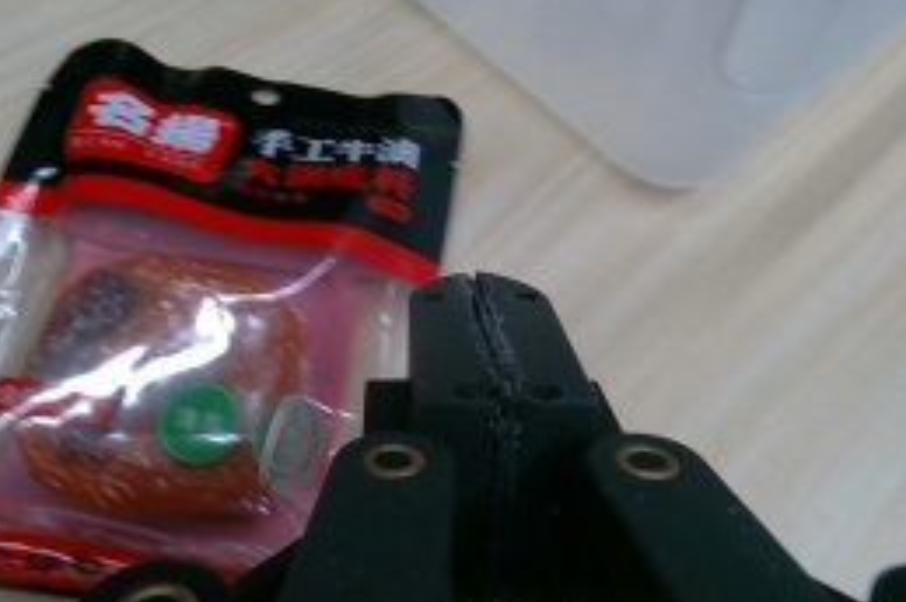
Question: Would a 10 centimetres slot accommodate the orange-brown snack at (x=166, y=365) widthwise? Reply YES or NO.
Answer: YES.

